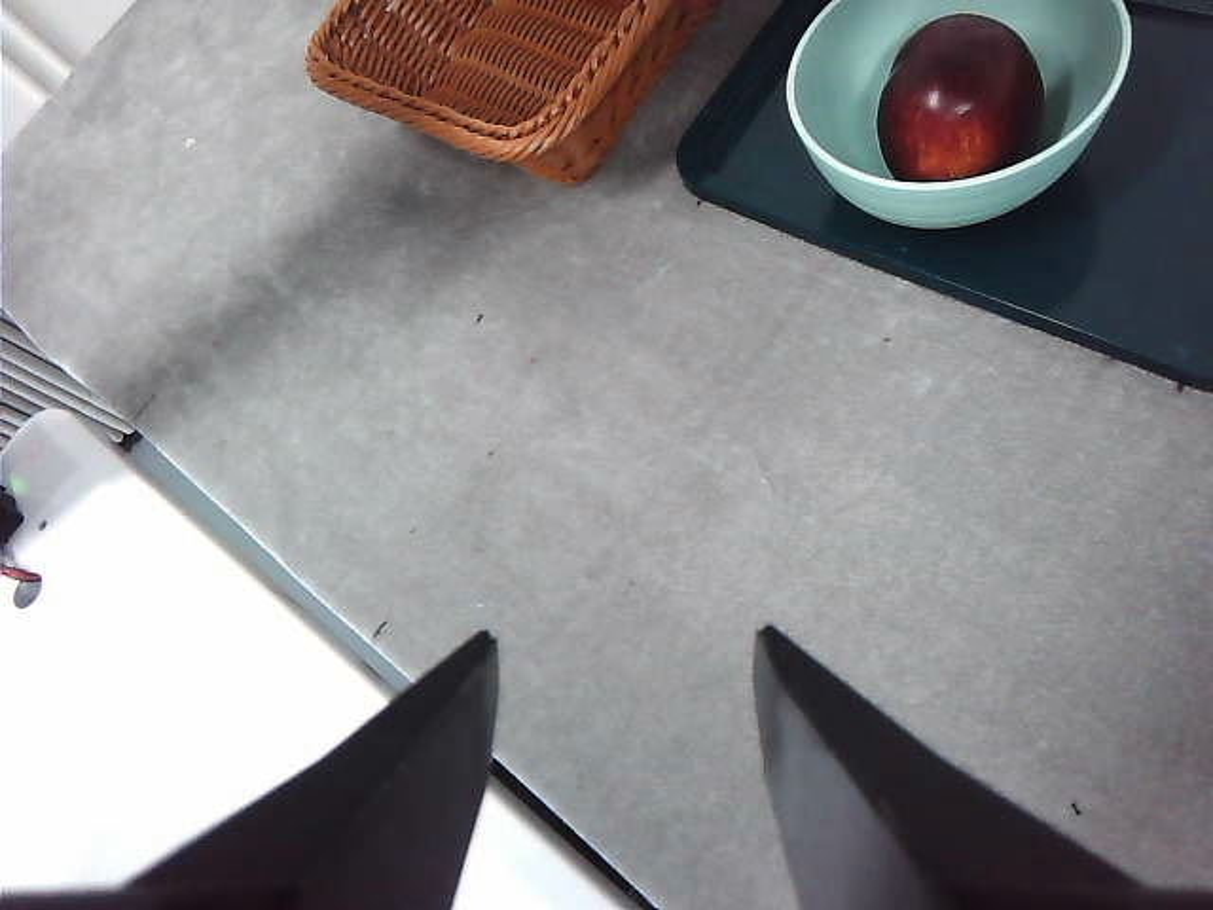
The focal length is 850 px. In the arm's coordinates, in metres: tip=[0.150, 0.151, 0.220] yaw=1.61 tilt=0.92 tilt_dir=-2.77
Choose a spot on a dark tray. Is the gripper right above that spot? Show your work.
Dark tray: pixel (1102, 264)
Where the gripper would land: (848, 799)
Error right in the picture: about 0.115 m
Error up in the picture: about 0.186 m
Picture right, in the arm's axes = (cos(yaw), sin(yaw)) = (cos(1.61), sin(1.61)) = (-0.039, 0.999)
Picture up, in the arm's axes = (-sin(yaw), cos(yaw)) = (-0.999, -0.039)
Move = error right * picture right + error up * picture up = 0.115 * (-0.039, 0.999) + 0.186 * (-0.999, -0.039) = (-0.190, 0.108) m
Goal = tip + move = (0.150, 0.151) + (-0.190, 0.108) = (-0.040, 0.259) m
Length of the move = sqrt((-0.190)^2 + 0.108^2) = 0.219 m
Lined up (within 0.02 m)? 0.219 >= 0.02, so no
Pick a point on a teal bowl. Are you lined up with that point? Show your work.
Teal bowl: pixel (1081, 38)
Where the gripper would land: (848, 799)
Error right in the picture: about 0.122 m
Error up in the picture: about 0.258 m
Picture right, in the arm's axes = (cos(yaw), sin(yaw)) = (cos(1.61), sin(1.61)) = (-0.039, 0.999)
Picture up, in the arm's axes = (-sin(yaw), cos(yaw)) = (-0.999, -0.039)
Move = error right * picture right + error up * picture up = 0.122 * (-0.039, 0.999) + 0.258 * (-0.999, -0.039) = (-0.263, 0.112) m
Goal = tip + move = (0.150, 0.151) + (-0.263, 0.112) = (-0.113, 0.263) m
Length of the move = sqrt((-0.263)^2 + 0.112^2) = 0.286 m
Lined up (within 0.02 m)? 0.286 >= 0.02, so no
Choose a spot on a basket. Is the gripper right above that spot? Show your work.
Basket: pixel (527, 84)
Where the gripper would land: (848, 799)
Error right in the picture: about -0.127 m
Error up in the picture: about 0.362 m
Picture right, in the arm's axes = (cos(yaw), sin(yaw)) = (cos(1.61), sin(1.61)) = (-0.039, 0.999)
Picture up, in the arm's axes = (-sin(yaw), cos(yaw)) = (-0.999, -0.039)
Move = error right * picture right + error up * picture up = -0.127 * (-0.039, 0.999) + 0.362 * (-0.999, -0.039) = (-0.357, -0.141) m
Goal = tip + move = (0.150, 0.151) + (-0.357, -0.141) = (-0.207, 0.010) m
Length of the move = sqrt((-0.357)^2 + (-0.141)^2) = 0.384 m
Lined up (within 0.02 m)? 0.384 >= 0.02, so no
